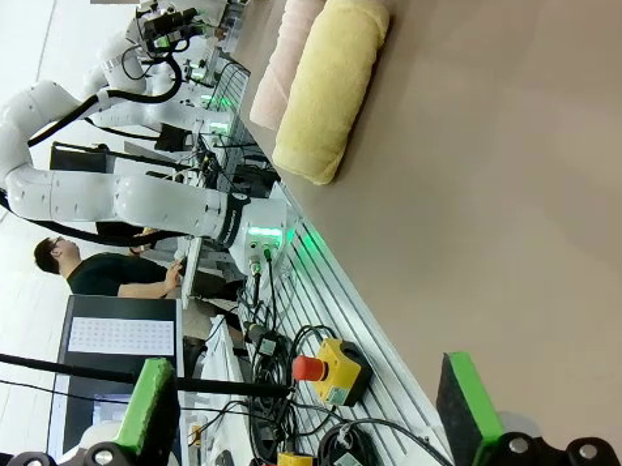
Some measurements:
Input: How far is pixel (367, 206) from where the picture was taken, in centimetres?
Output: Approximately 47.3 cm.
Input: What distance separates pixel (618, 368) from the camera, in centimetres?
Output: Pixel (618, 368) sits about 19.7 cm away.
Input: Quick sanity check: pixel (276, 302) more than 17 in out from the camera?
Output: yep
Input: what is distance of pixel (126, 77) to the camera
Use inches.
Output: Maybe 41.5 in.
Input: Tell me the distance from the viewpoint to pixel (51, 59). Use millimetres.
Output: 4001 mm from the camera.
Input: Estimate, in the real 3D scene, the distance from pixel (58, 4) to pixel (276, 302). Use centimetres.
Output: I get 437.3 cm.
